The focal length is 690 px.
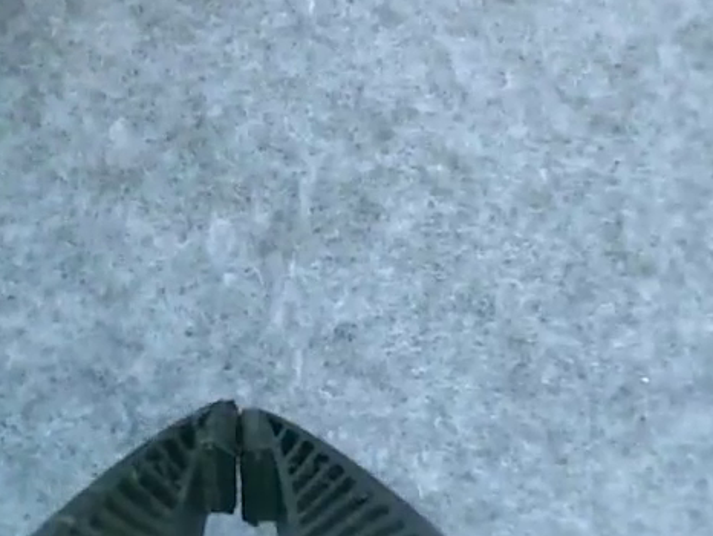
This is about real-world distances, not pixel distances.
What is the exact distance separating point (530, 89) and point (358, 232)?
4.7 centimetres

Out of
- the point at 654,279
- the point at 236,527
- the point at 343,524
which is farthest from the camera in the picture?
the point at 654,279

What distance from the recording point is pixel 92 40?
15.0cm

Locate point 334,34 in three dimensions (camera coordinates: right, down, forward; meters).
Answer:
(-0.005, -0.049, 0.149)

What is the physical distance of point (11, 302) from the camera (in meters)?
0.130

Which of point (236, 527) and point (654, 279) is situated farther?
point (654, 279)

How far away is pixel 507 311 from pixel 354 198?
0.038 metres

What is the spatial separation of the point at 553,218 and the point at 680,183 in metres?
0.027

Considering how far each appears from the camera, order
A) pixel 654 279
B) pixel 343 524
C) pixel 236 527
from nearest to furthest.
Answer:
1. pixel 343 524
2. pixel 236 527
3. pixel 654 279

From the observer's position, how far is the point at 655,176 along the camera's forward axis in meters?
0.148

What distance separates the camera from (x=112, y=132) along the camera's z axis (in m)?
0.149

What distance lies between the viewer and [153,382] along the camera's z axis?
0.421 ft

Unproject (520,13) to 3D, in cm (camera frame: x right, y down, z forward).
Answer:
(3.5, -5.4, 15.3)

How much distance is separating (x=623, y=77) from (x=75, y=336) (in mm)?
123

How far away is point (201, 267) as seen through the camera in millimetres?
136

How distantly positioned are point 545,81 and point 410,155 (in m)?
0.033

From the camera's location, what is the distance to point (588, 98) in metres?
0.151

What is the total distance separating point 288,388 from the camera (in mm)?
130

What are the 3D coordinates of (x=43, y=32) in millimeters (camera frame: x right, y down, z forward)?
(-67, -51, 147)

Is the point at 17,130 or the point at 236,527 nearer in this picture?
the point at 236,527

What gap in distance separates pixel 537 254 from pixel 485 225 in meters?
0.012

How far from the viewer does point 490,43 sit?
0.152 meters
